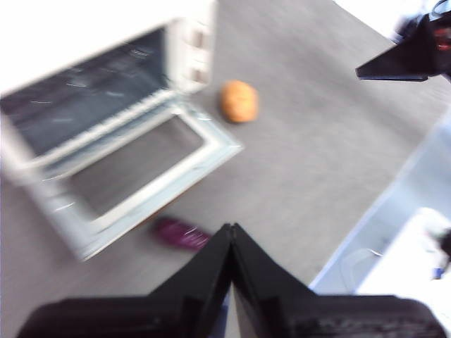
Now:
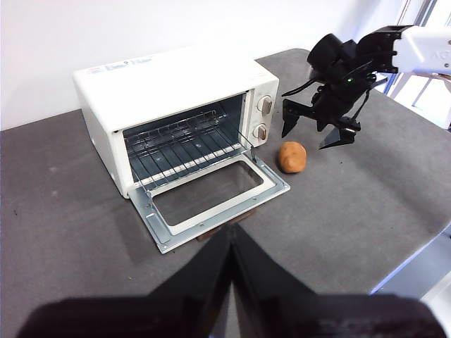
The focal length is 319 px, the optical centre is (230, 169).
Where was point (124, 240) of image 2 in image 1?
[34, 243]
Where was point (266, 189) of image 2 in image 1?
[210, 152]
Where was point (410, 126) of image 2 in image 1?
[368, 47]
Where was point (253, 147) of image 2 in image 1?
[187, 94]
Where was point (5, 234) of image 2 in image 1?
out of view
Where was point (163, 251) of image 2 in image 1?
[86, 257]
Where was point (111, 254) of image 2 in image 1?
[19, 265]
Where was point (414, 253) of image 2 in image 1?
[376, 205]
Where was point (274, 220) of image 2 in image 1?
[224, 186]
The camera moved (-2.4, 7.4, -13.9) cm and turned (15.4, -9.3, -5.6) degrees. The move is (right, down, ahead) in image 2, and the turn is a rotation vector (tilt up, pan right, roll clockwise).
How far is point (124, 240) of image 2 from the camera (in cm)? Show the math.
In image 1: (34, 243)
Lens distortion: small
Corrected for the turn = (34, 243) rotated by (-15.4, 9.3, 5.6) degrees = (75, 312)
Shift in y = 312 - 240 = 72 px
Pixels from centre = 312 - 169 = 143 px
Depth = (focal length * move down - pixels from centre * move ahead) / shift = (319 * 7.4 - 143 * (-13.9)) / 72 = (2360.6 - (-1987.7)) / 72 = 4348.3 / 72 = 60.4 cm
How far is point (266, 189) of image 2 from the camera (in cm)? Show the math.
In image 1: (210, 152)
Lens distortion: small
Corrected for the turn = (210, 152) rotated by (-15.4, 9.3, 5.6) degrees = (260, 240)
Shift in y = 240 - 189 = 51 px
Pixels from centre = 240 - 169 = 71 px
Depth = (focal length * move down - pixels from centre * move ahead) / shift = (319 * 7.4 - 71 * (-13.9)) / 51 = (2360.6 - (-986.9)) / 51 = 3347.5 / 51 = 65.6 cm
